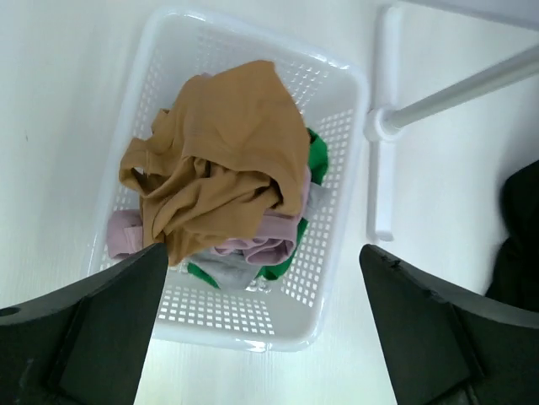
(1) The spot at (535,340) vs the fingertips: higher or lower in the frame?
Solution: lower
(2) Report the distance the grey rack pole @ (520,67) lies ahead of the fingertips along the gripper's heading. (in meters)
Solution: approximately 0.206 m
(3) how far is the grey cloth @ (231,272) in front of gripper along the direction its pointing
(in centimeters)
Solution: approximately 10.7 cm
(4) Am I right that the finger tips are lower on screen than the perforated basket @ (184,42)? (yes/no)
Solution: yes
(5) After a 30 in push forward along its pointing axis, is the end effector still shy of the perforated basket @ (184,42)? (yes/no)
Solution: no
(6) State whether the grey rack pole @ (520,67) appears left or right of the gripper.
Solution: right
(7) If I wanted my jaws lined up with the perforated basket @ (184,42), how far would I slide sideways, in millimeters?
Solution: left 102 mm
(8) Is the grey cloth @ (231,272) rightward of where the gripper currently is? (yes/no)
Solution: no
